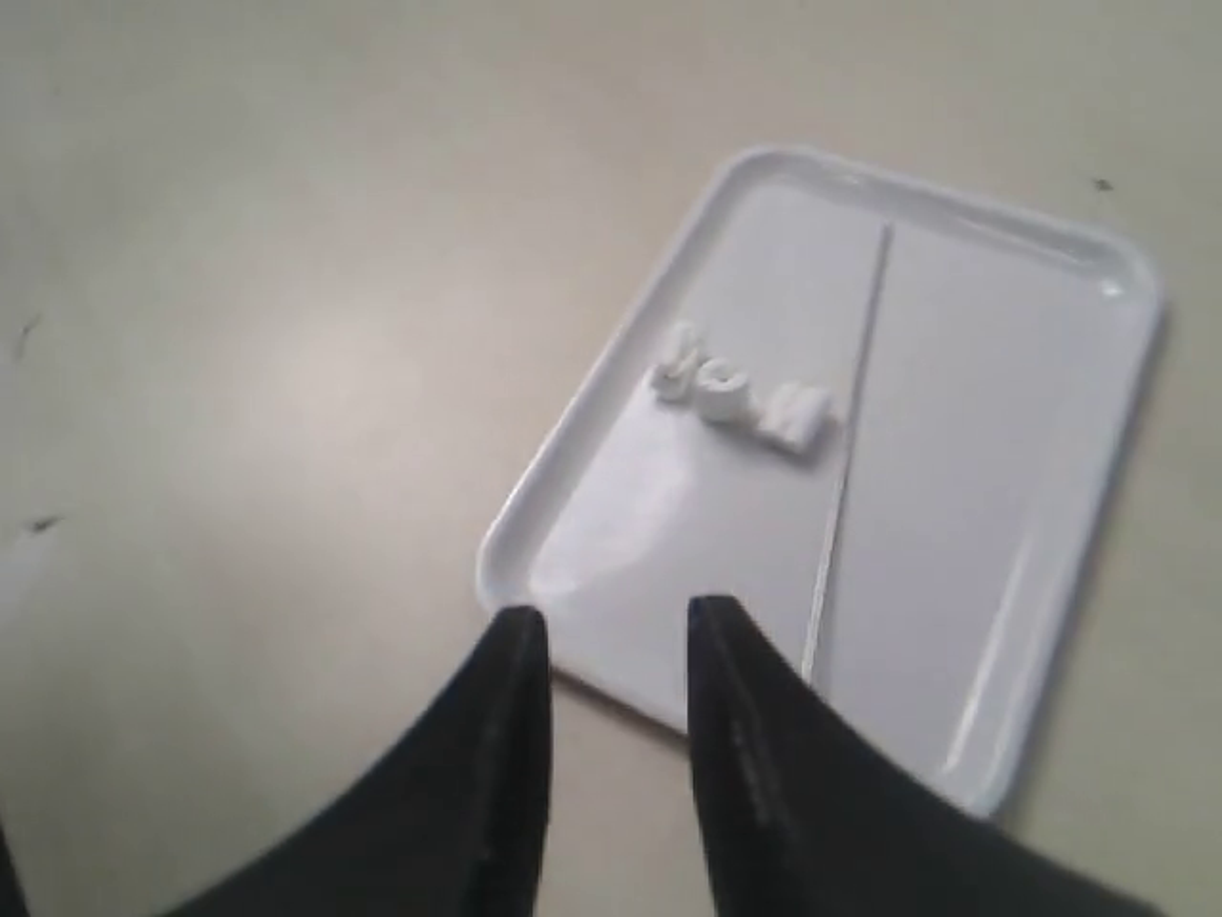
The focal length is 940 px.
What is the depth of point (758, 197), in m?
0.442
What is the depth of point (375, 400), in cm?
40.9
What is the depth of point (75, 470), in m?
0.406
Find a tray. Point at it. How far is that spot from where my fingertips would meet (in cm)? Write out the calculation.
Where the fingertips would meet: pixel (620, 684), depth ≈ 12.0 cm
Tray: pixel (1079, 409), depth ≈ 36.6 cm
Ahead = object depth − fingertip depth = 36.6 − 12.0 = 24.6 cm
Right of the fingertips ≈ 18.0 cm
Down from the fingertips ≈ -3.8 cm
Total distance = √(ahead² + right² + down²) = √(24.6² + 18.0² + (-3.8)²) = 30.7 cm
